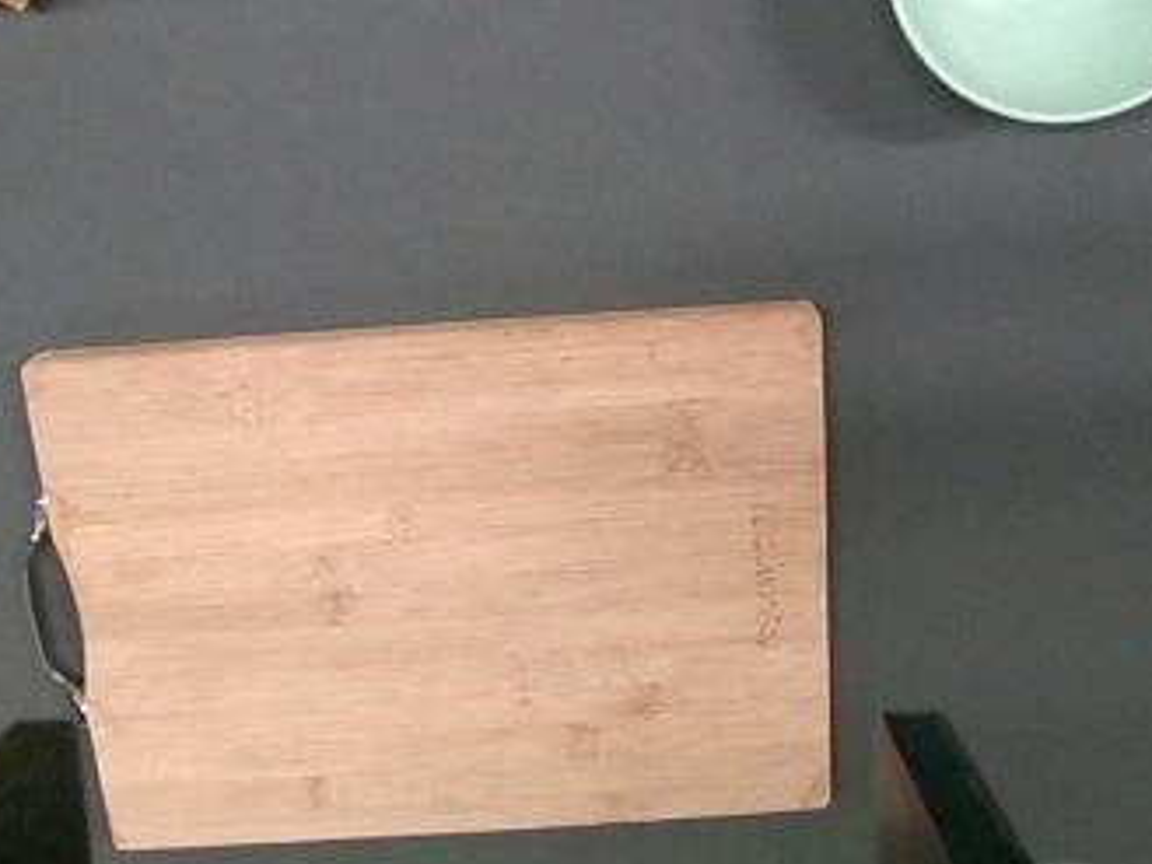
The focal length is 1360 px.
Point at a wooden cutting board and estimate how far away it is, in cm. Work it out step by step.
Location: (456, 575)
Edges: (78, 603), (826, 554)
Size in the image = √((826 - 78)² + (603 - 554)²) = 750 px
Real size ≈ 32.4 cm
Distance from the camera = focal length · real size / size in the image = 1360 · 32.4 / 750 = 58.8 cm
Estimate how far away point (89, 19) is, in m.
0.534
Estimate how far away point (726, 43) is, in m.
0.538
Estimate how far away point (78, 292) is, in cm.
56.3
